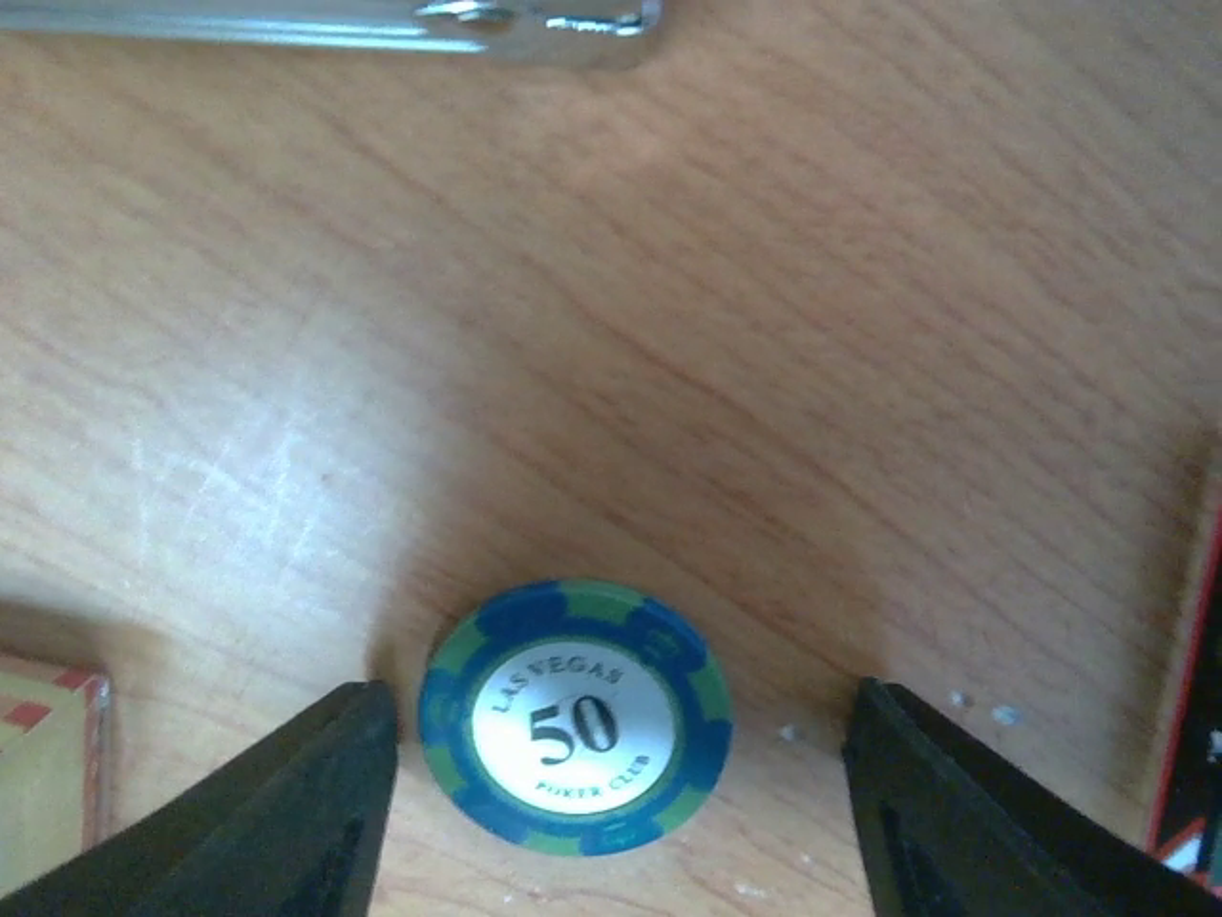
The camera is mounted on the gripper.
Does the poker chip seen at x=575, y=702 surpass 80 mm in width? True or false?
False.

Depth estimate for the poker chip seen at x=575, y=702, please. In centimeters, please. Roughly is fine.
9

